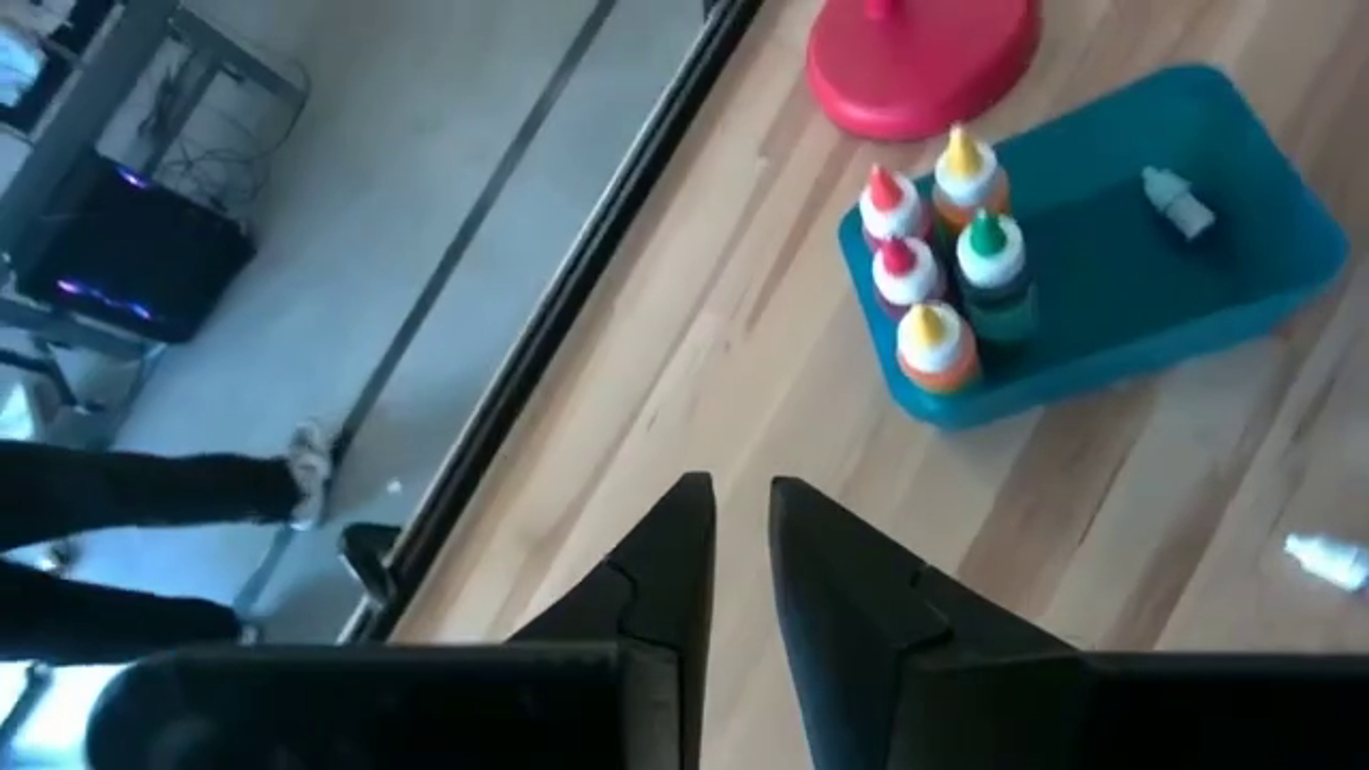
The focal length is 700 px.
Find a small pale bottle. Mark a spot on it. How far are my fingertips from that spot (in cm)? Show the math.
Where the fingertips would meet: at (753, 511), depth ≈ 11.0 cm
Small pale bottle: at (1175, 202), depth ≈ 35.2 cm
Forward = object depth - fingertip depth = 35.2 - 11.0 = 24.2 cm
Right of the fingertips ≈ 24.0 cm
Down from the fingertips ≈ -11.6 cm
Straight-line distance = sqrt(forward^2 + right^2 + down^2) = sqrt(24.2^2 + 24.0^2 + (-11.6)^2) = 36.0 cm
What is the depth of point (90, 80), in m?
2.249
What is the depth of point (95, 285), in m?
2.288
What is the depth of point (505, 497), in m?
0.512
